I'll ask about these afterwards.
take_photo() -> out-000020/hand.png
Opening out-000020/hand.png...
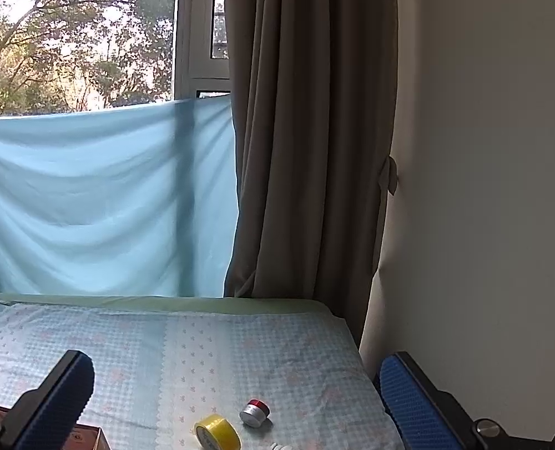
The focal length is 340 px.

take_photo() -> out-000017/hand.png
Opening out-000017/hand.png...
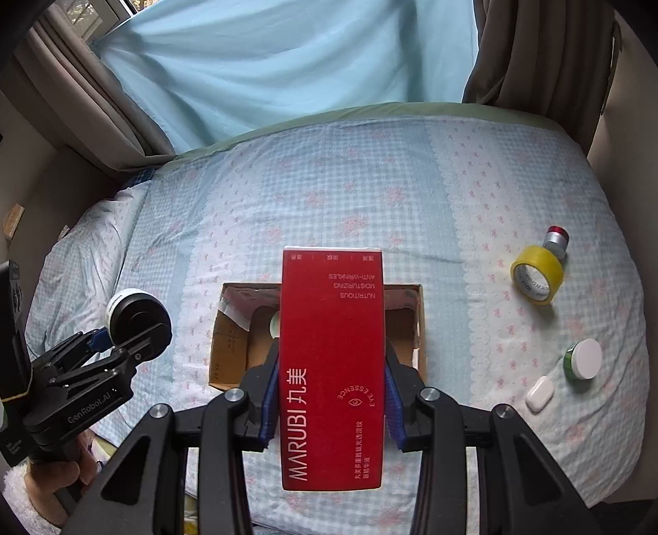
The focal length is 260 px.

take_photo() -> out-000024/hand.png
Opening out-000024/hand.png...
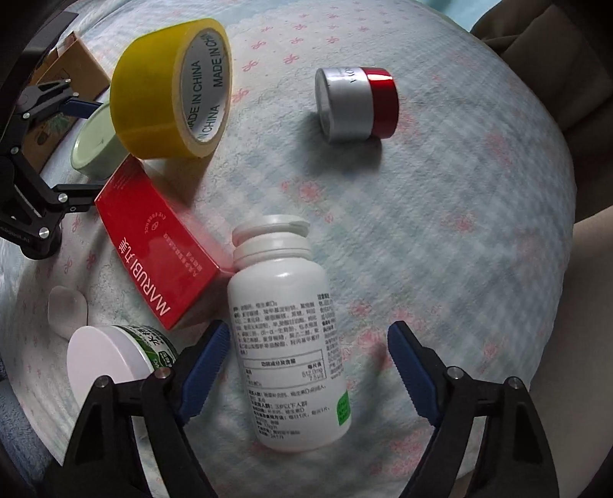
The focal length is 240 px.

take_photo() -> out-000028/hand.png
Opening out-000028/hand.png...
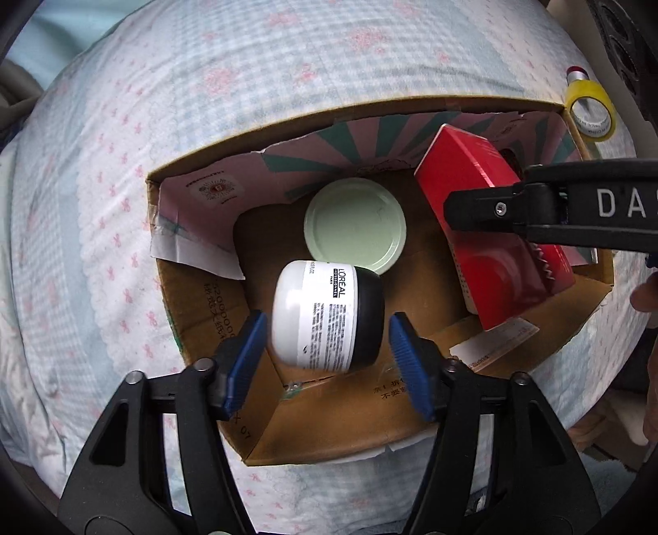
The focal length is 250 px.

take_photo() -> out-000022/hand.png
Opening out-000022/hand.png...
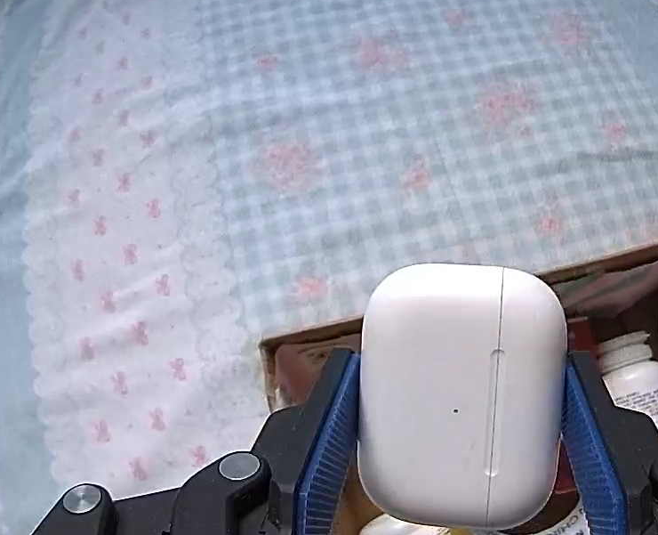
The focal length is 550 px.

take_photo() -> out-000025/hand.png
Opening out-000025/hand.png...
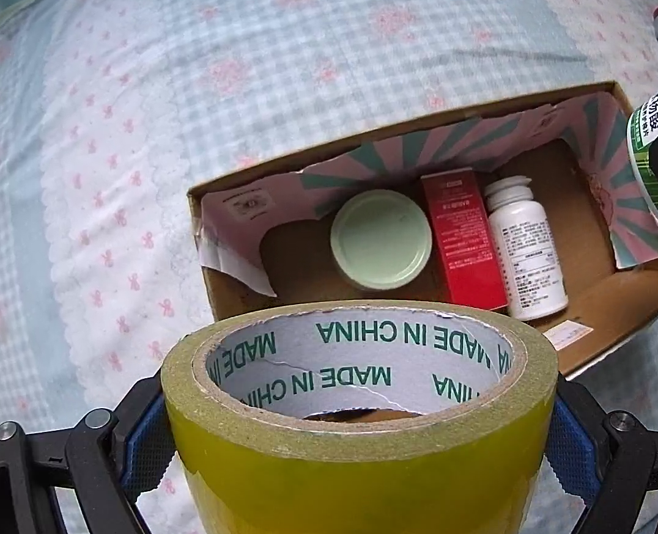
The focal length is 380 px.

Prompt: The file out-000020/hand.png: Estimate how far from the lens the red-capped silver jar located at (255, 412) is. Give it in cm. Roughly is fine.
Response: 62

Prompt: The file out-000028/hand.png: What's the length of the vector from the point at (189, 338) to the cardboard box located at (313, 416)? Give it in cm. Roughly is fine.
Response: 9

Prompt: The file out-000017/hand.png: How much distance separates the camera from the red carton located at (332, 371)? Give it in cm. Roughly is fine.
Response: 9

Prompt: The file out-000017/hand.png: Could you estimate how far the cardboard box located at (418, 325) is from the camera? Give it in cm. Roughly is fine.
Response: 31

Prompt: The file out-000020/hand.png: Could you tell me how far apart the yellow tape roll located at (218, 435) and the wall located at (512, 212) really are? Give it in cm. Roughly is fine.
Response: 70

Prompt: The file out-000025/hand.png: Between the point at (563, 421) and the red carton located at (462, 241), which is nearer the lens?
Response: point at (563, 421)

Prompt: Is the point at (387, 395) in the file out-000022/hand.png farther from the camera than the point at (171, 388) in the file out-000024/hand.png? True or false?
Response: true

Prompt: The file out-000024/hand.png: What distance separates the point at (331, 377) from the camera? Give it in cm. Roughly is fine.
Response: 9

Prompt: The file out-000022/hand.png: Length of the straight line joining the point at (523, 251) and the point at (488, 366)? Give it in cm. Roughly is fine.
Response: 28

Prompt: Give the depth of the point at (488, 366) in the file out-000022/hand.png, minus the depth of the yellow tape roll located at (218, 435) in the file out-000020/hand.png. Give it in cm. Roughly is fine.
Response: -42

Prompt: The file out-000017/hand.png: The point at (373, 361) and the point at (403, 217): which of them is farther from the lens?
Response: point at (403, 217)

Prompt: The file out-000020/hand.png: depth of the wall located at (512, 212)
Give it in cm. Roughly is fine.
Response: 56

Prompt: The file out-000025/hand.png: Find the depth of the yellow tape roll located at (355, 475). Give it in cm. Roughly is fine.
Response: 6

